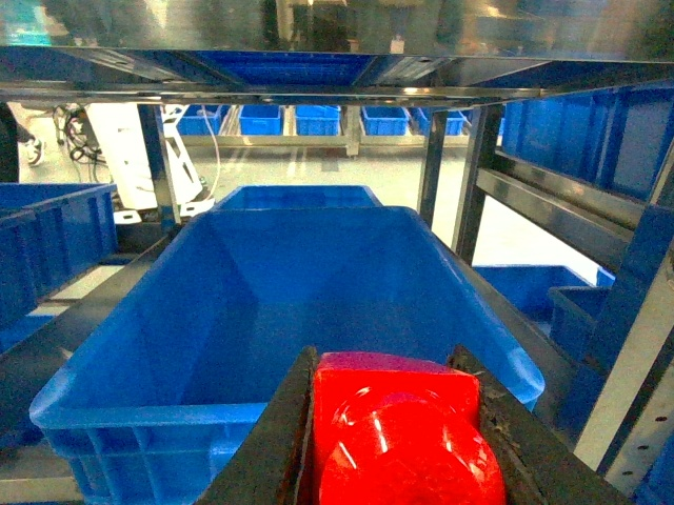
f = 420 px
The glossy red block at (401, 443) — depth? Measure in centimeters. 6.5 cm
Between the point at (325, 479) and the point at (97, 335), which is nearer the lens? the point at (325, 479)
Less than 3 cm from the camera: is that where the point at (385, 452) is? no
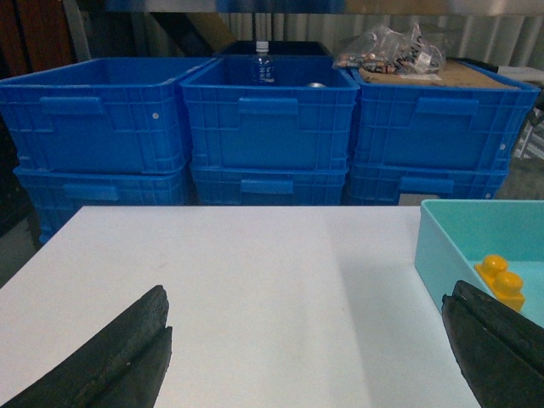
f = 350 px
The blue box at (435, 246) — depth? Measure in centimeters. 41.8 cm
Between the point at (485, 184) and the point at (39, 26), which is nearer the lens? the point at (485, 184)
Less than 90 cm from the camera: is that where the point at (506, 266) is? yes
